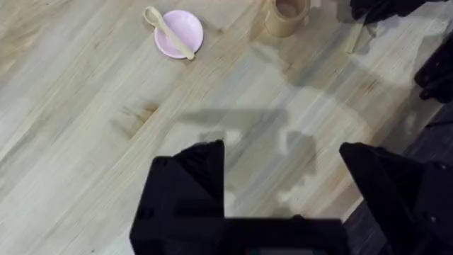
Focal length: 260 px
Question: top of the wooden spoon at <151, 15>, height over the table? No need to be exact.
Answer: 17 millimeters

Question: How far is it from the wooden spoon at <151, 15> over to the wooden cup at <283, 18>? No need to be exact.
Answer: 213 millimeters

